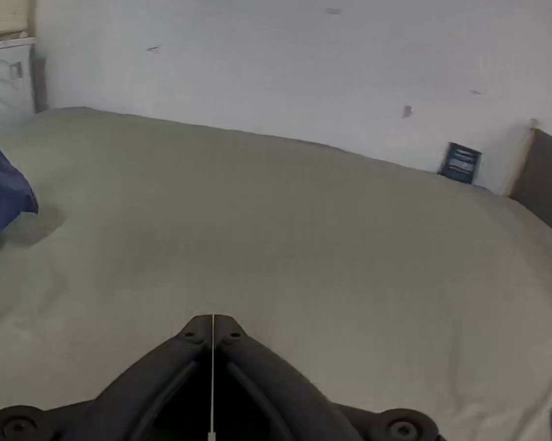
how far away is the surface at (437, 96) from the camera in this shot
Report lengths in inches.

34.0

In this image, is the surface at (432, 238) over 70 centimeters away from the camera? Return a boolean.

false

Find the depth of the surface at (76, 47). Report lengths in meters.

0.821

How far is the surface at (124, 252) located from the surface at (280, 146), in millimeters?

611

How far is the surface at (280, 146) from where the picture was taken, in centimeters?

83.8

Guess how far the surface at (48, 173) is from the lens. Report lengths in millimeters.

450

